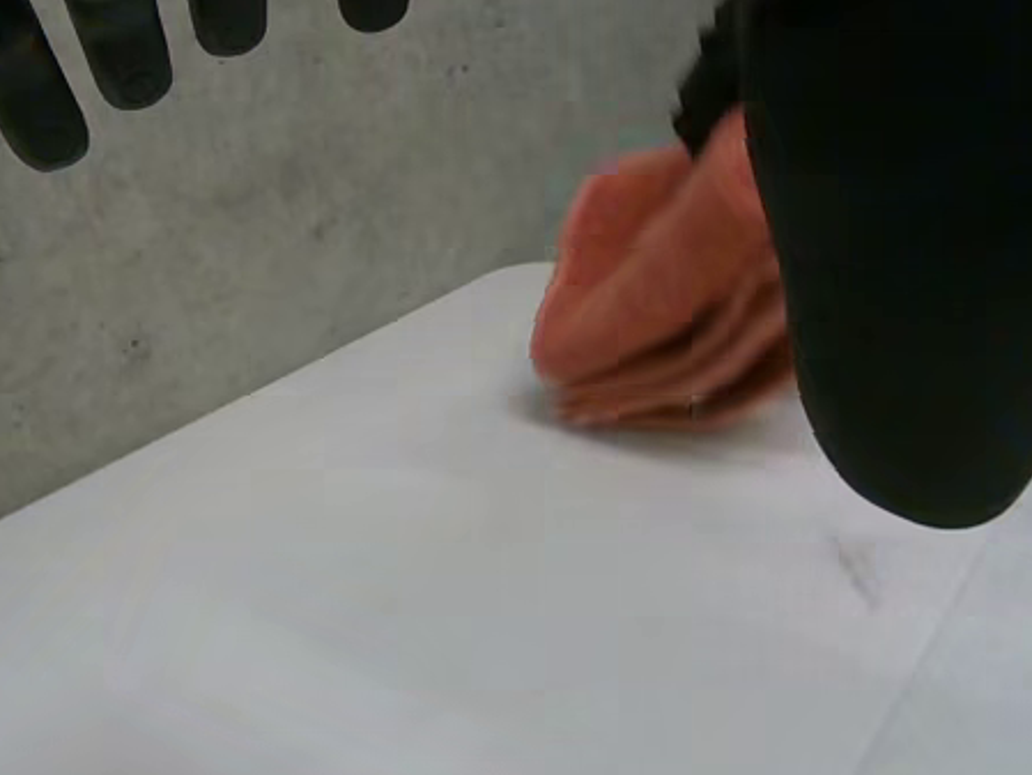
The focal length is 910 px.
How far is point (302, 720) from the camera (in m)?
0.347
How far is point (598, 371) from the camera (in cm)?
52.3
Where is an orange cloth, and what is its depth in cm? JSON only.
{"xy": [660, 323], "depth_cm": 48.5}
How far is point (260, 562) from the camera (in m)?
0.474
